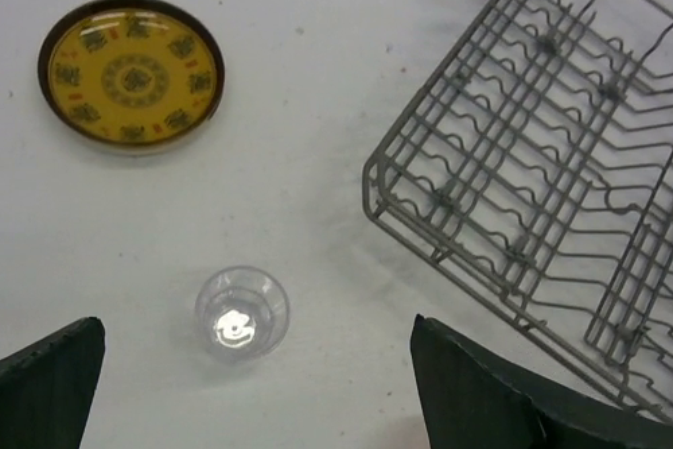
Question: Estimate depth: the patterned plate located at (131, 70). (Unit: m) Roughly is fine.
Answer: Approximately 0.45 m.

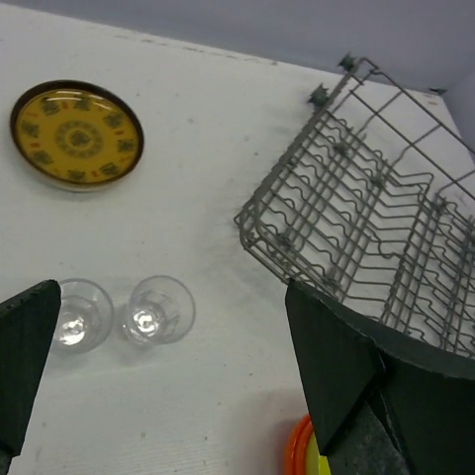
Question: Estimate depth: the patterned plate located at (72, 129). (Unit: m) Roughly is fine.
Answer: Approximately 0.46 m.

